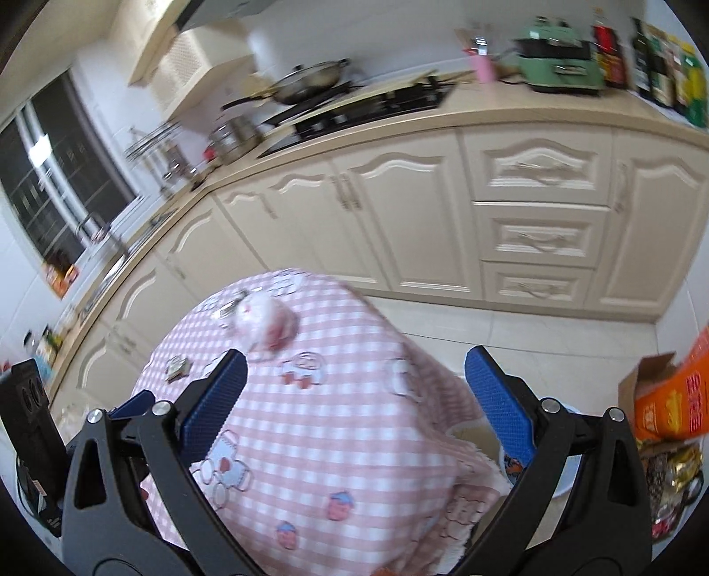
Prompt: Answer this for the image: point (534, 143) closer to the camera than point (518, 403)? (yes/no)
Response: no

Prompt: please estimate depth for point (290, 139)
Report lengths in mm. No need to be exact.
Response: About 1018 mm from the camera.

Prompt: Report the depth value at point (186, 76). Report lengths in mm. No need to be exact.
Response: Depth: 991 mm.

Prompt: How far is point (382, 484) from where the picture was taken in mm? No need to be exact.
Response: It's about 177 mm away.

